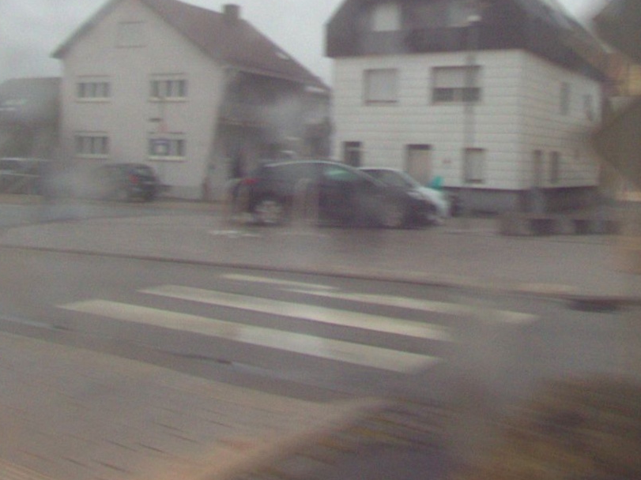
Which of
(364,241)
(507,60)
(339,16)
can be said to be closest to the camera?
(364,241)

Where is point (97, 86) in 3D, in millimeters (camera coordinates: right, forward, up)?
(-11383, 39959, 7603)

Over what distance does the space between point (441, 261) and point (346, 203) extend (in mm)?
6033

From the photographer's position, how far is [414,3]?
31.6 meters

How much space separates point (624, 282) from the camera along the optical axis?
897cm

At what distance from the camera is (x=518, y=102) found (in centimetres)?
2962

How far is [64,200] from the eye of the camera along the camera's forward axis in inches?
1404

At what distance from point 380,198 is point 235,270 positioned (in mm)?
7084

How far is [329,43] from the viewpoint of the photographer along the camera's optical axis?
3362 cm

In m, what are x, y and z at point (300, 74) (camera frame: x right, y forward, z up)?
(-1.12, 43.26, 8.95)

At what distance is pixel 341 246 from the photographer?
41.1 feet

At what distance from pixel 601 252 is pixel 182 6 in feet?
111

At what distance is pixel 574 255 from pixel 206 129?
27.2 meters

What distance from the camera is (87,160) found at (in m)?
40.2

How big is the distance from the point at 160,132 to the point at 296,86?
36.3ft

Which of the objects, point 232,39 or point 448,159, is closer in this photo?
point 448,159

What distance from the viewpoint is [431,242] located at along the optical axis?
520 inches

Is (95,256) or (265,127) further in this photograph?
(265,127)

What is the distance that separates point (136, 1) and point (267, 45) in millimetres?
9149

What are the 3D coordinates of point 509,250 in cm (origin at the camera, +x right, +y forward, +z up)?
(287, 1203, -15)

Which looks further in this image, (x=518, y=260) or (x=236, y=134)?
(x=236, y=134)

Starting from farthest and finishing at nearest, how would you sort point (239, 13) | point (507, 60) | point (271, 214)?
point (239, 13) > point (507, 60) > point (271, 214)

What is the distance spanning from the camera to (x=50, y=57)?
133 ft
